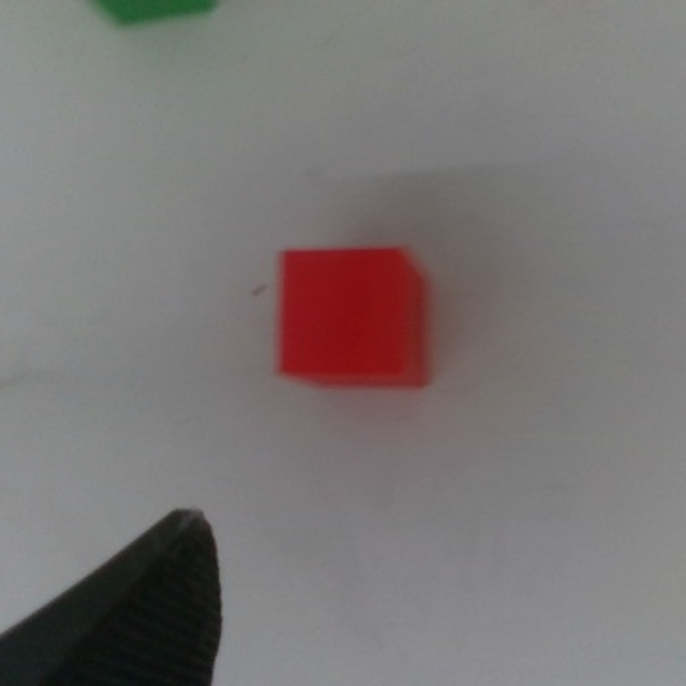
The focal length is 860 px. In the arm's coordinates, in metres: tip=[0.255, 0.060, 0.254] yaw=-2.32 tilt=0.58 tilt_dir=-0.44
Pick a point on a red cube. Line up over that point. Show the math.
Red cube: at (351, 336)
Where the gripper would land: (562, 533)
Error right in the picture ≈ -0.066 m
Error up in the picture ≈ 0.067 m
Picture right, in the arm's axes = (cos(yaw), sin(yaw)) = (cos(-2.32), sin(-2.32)) = (-0.681, -0.732)
Picture up, in the arm's axes = (-sin(yaw), cos(yaw)) = (0.732, -0.681)
Move = error right · picture right + error up · picture up = -0.066 · (-0.681, -0.732) + 0.067 · (0.732, -0.681) = (0.094, 0.003) m
New position = tip + move = (0.255, 0.060) + (0.094, 0.003) = (0.349, 0.063) m
Length of the move = √(0.094² + 0.003²) = 0.094 m
Lined up before the move (within 0.02 m)? 0.094 ≥ 0.02, so no
